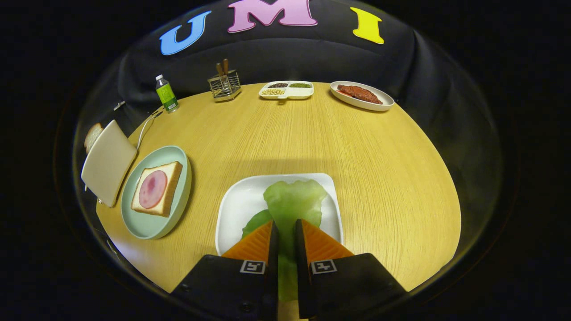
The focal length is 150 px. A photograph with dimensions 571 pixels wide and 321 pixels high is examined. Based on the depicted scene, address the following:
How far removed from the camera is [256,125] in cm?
29.6

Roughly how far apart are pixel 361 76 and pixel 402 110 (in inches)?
12.20

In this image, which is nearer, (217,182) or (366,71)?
(217,182)

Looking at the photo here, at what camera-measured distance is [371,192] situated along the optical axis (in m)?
0.175

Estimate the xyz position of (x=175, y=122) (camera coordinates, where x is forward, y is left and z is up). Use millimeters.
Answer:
(362, 384, 170)

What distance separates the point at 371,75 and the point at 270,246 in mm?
793

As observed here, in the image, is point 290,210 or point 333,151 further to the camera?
point 333,151

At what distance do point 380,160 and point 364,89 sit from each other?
314 millimetres

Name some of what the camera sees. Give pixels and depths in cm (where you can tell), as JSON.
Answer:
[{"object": "pale green plate", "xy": [175, 209], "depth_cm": 14.1}, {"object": "white divided dish", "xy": [286, 90], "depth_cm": 37.9}, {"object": "pale toaster", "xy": [108, 163]}, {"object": "wire holder", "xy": [224, 86]}, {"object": "counter", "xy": [285, 133], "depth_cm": 27.0}, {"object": "green label", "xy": [167, 93]}]

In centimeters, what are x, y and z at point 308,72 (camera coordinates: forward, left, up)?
(50.6, -8.1, 46.5)

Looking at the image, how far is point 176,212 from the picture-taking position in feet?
0.465

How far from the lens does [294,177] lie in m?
0.194

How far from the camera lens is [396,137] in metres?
0.248

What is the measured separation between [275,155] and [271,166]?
0.085 feet

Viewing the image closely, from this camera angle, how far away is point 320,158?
0.223 meters

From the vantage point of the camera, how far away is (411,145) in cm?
23.2

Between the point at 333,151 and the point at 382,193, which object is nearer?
the point at 382,193

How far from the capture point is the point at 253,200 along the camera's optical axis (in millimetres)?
177
